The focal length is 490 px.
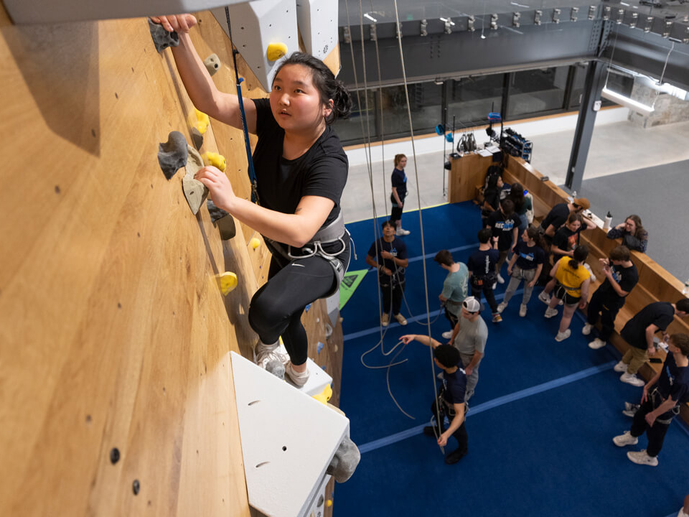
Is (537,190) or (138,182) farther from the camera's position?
(537,190)

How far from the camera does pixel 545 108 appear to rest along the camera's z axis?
1168cm

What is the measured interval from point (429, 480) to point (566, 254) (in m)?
3.08

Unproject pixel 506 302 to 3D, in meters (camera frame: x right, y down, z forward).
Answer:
(2.10, 0.57, 6.28)

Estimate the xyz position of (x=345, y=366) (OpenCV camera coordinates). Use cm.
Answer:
(2, 127, 575)

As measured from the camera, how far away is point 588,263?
6.51 meters

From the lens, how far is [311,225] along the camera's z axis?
1.49 metres

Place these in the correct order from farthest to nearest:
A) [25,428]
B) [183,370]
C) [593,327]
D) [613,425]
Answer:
[593,327] → [613,425] → [183,370] → [25,428]

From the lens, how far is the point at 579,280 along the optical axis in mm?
5399

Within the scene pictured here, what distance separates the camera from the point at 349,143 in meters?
10.7

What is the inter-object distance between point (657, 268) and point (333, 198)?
5.35 meters

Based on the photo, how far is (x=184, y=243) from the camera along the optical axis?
136 cm

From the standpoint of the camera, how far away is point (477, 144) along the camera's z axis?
10.6 meters

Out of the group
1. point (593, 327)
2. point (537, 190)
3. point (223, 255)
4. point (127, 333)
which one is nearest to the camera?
point (127, 333)

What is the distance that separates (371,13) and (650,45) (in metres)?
4.19

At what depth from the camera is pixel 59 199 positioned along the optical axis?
2.59 feet

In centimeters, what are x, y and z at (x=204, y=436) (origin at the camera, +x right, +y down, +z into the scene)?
(-36, 46, 129)

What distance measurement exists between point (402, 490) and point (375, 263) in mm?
2595

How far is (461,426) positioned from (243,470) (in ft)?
10.5

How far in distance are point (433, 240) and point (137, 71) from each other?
7.10 m

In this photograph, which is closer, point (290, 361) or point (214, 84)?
point (214, 84)

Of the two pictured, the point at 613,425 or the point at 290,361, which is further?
the point at 613,425

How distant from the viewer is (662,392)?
4038 mm
